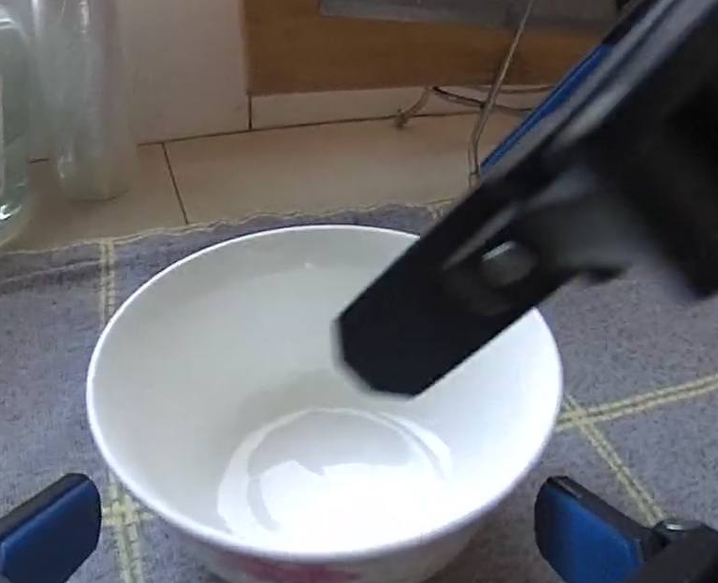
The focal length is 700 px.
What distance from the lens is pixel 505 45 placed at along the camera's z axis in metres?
0.346

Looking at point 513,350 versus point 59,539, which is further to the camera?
point 513,350

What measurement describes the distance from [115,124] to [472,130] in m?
0.214

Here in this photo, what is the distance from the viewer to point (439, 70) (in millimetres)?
338

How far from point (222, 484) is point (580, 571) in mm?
107

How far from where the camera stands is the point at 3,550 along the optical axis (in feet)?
0.288

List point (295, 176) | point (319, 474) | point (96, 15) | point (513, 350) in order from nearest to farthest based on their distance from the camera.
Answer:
point (513, 350) < point (319, 474) < point (96, 15) < point (295, 176)

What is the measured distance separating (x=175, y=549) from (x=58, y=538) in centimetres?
7.1

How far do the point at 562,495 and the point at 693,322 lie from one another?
7.28 inches

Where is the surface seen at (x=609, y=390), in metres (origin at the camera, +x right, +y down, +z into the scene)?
(0.089, 0.034, 0.237)

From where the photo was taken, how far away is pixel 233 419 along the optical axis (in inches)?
7.70

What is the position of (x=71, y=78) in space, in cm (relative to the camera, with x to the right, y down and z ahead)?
(-13.4, -10.1, 30.3)

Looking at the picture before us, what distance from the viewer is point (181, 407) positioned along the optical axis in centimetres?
17.9

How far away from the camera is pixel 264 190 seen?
350 mm

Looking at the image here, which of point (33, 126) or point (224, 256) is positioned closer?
point (224, 256)

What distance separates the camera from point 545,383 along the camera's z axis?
0.508 feet

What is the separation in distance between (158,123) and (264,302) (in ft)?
0.794

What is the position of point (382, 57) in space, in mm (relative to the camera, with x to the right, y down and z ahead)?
(12, -112, 327)

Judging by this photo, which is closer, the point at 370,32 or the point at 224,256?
the point at 224,256

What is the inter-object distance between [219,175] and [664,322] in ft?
0.757

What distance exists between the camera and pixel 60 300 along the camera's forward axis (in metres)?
0.260

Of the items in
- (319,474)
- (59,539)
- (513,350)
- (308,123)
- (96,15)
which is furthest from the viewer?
(308,123)

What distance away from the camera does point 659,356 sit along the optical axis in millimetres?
254
